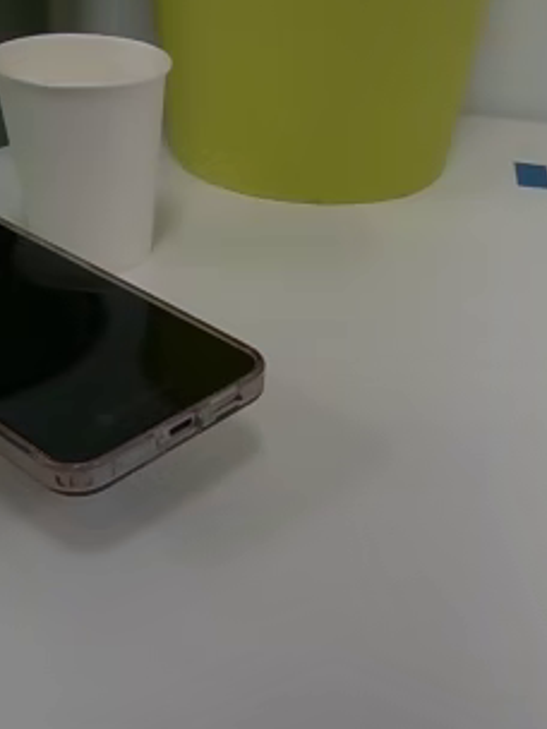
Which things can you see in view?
A phone, a white cup, a yellow-green container and a blue patch
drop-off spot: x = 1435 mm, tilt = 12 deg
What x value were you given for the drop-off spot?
1435 mm
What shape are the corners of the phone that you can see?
Rounded
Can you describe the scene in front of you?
A phone in a clear case is in view on the left above a white surface, with a white cup behind it. A large yellow-green container stands at the back, and a small blue patch is visible near the right edge.
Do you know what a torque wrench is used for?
It is used to tighten bolts or nuts to a set torque.
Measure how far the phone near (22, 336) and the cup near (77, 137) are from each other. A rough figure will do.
Roughly 4 in.
